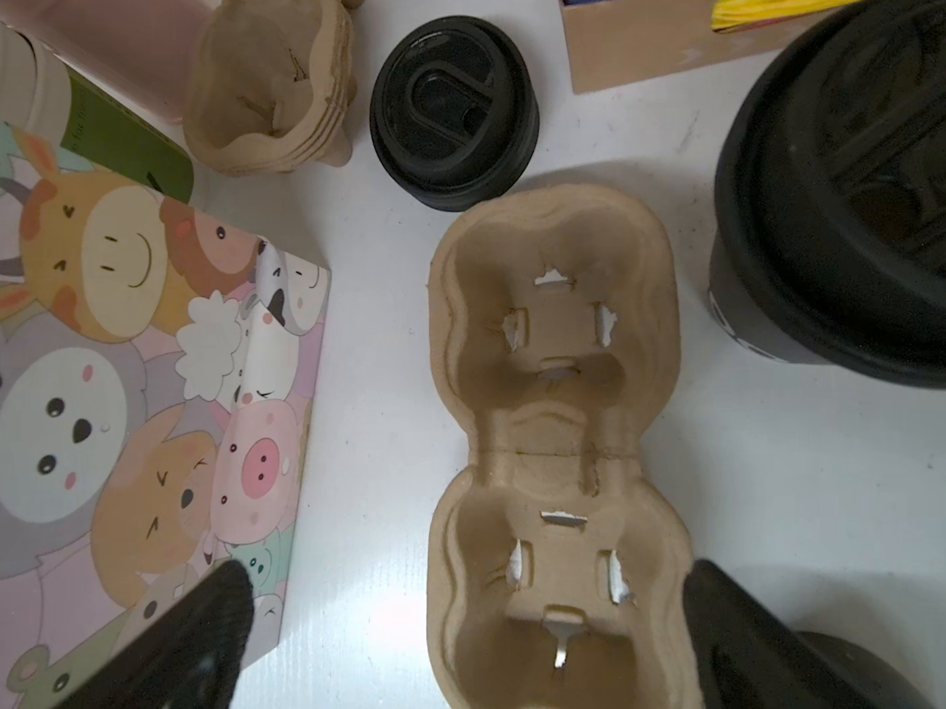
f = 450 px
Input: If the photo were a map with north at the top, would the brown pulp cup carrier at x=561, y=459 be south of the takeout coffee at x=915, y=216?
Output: yes
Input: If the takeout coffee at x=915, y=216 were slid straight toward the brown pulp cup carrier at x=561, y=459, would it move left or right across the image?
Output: left
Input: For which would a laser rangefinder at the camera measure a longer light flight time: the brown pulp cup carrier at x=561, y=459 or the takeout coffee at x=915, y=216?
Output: the brown pulp cup carrier
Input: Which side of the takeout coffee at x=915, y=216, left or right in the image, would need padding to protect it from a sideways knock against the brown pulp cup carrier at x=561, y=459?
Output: left
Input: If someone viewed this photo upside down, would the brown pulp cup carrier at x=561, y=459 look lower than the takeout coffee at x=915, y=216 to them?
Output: no
